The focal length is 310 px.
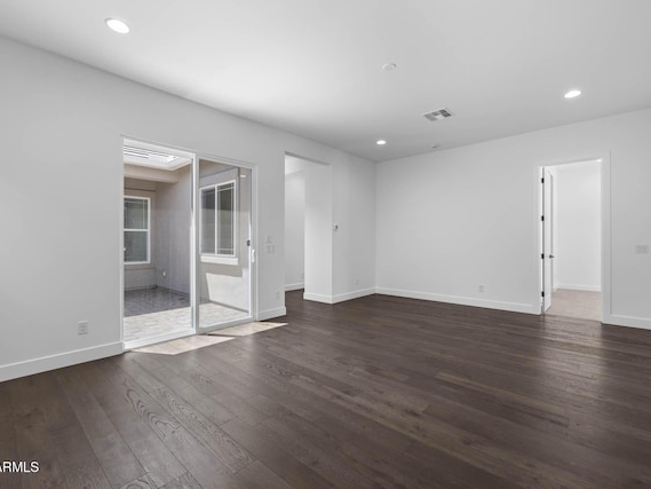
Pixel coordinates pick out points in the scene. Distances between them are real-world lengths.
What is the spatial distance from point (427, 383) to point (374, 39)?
2.98m

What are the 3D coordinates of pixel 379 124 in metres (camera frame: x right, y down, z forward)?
(0.81, -1.81, 4.70)

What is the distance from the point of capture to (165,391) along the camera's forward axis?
250cm

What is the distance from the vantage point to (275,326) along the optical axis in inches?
172

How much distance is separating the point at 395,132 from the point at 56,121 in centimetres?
429

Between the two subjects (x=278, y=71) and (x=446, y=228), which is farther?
(x=446, y=228)

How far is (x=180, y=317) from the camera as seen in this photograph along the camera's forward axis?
4.33 meters

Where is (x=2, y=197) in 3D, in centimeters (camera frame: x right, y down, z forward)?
(-277, -40, 266)

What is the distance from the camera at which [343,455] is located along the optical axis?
175cm

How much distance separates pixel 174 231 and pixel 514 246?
17.5ft

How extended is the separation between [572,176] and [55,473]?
1011 centimetres

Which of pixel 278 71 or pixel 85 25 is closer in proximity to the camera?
pixel 85 25

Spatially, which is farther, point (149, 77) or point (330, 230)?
point (330, 230)

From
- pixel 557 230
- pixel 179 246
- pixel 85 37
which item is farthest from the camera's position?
pixel 557 230

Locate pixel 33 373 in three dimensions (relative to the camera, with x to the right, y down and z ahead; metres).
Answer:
(-2.63, 1.16, 2.79)

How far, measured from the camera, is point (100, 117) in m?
3.16

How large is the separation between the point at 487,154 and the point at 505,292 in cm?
244

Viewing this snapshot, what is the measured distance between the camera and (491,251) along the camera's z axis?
5501 millimetres

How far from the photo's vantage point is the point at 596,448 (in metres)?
1.81

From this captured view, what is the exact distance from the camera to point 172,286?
4511mm

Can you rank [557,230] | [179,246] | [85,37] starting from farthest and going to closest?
1. [557,230]
2. [179,246]
3. [85,37]

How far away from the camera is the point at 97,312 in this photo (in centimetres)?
316

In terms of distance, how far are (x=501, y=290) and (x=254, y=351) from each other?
4.32 meters
